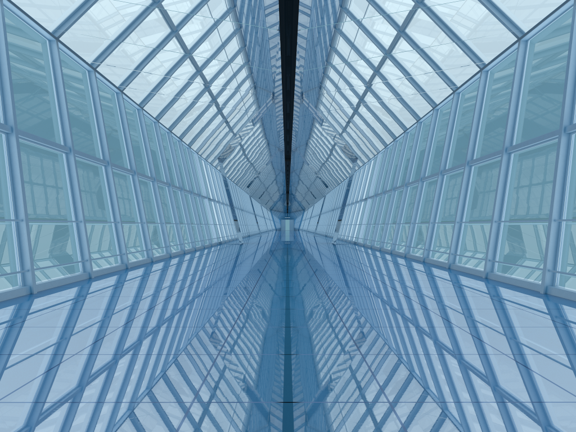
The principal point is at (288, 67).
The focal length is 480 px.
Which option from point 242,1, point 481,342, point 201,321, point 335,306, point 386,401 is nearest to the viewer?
point 386,401

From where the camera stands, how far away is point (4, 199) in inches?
1274

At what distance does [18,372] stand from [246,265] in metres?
8.37

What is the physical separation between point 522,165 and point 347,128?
21.1 m

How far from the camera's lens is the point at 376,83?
35.4ft

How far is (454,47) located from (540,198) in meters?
26.8

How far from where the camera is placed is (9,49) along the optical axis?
3987 centimetres

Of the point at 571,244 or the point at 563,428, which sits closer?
the point at 563,428

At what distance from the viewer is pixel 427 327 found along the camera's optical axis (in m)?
4.27

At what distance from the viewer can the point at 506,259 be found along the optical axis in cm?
2736

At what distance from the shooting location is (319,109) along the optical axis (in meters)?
12.3

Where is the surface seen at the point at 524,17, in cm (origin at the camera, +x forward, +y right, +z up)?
(839, 417, 89)

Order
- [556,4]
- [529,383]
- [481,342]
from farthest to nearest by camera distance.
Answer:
1. [556,4]
2. [481,342]
3. [529,383]

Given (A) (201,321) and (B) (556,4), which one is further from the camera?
(B) (556,4)

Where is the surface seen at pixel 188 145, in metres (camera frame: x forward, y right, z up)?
(22.32, -4.65, -3.65)

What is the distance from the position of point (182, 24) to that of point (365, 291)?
15.5 feet

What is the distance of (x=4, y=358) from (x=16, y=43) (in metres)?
42.5

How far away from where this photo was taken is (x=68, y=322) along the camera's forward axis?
4466 millimetres

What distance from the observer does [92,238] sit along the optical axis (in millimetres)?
26276

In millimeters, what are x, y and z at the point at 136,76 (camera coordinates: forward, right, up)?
(11407, -3618, -220)

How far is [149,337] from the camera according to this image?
3.88 meters

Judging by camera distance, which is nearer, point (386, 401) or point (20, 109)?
point (386, 401)

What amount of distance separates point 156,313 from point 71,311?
3.06ft
